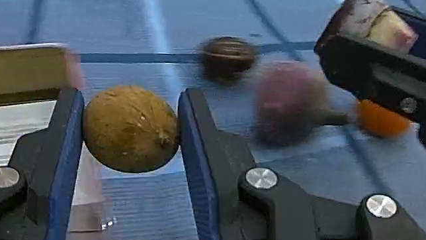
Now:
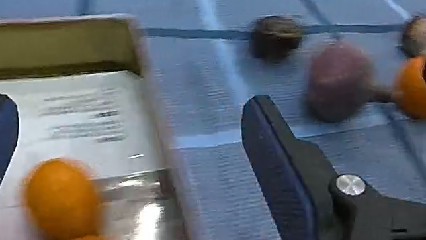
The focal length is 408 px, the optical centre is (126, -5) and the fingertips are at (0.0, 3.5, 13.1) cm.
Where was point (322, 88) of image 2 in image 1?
[271, 110]
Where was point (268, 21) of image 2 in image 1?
[216, 43]
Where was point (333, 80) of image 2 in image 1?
[282, 101]
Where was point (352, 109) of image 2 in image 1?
[304, 132]
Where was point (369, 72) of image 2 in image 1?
[322, 92]
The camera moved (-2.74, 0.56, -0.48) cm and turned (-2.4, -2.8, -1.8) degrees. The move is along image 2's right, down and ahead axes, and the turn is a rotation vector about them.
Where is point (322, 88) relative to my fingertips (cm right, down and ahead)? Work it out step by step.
Same point in image 1: (271, 110)
Lens distortion: too large to triangulate
Depth ≈ 21.9 cm
Right of the camera ≈ 11.7 cm
Down from the camera ≈ 5.5 cm
Offset = (right, down, depth) - fingertips = (11.7, 5.5, 21.9) - (0.0, 3.5, 13.1) = (11.7, 2.0, 8.8) cm
Between the fingers? no
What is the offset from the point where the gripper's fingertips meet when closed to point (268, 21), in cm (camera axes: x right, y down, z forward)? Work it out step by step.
Same point in image 1: (216, 43)
Lens distortion: too large to triangulate
Depth ≈ 28.9 cm
Right of the camera ≈ 10.5 cm
Down from the camera ≈ 1.9 cm
Offset = (right, down, depth) - fingertips = (10.5, 1.9, 28.9) - (0.0, 3.5, 13.1) = (10.5, -1.6, 15.8) cm
Between the fingers? no
